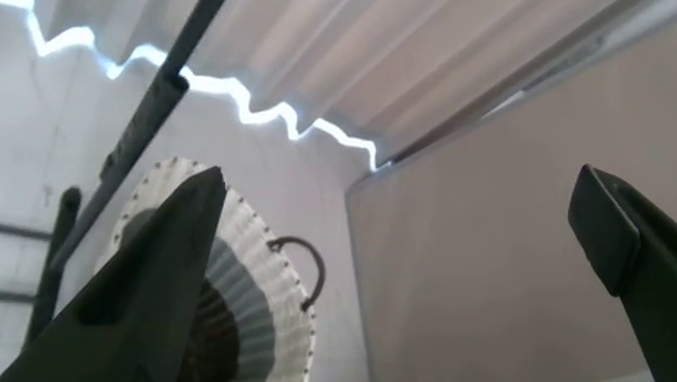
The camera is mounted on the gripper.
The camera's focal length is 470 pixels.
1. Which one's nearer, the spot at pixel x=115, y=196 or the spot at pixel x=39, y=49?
spot at pixel x=115, y=196
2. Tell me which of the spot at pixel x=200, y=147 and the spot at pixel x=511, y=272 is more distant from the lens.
spot at pixel x=200, y=147
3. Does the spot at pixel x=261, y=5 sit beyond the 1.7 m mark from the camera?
nope
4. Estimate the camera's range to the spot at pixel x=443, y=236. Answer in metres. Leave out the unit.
1.42
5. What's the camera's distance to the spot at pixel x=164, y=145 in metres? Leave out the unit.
1.39
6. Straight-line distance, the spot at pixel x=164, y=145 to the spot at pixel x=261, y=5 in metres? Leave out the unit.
0.49
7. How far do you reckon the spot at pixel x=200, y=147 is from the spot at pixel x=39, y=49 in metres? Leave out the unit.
0.48
